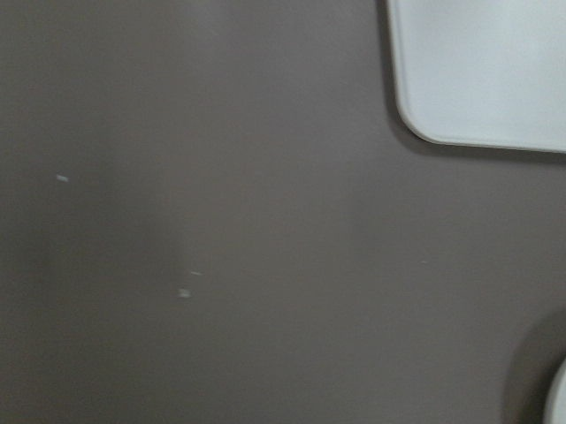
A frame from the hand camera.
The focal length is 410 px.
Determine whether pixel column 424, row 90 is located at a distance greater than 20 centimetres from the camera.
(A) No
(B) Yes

B

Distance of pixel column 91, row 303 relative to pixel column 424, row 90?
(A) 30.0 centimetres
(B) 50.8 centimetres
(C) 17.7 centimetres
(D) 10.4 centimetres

A

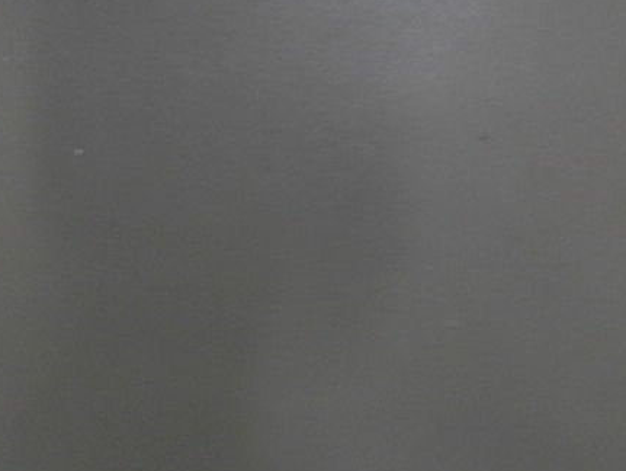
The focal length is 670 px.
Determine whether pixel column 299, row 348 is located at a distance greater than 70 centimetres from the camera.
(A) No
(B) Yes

A

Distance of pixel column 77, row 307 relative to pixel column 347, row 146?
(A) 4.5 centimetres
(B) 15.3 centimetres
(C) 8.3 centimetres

B

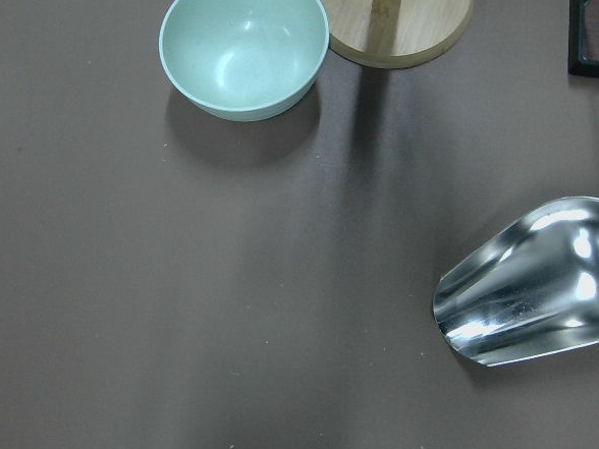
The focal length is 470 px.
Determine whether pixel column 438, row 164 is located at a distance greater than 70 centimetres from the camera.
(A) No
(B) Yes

A

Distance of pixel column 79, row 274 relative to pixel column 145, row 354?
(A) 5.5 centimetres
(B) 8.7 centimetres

B

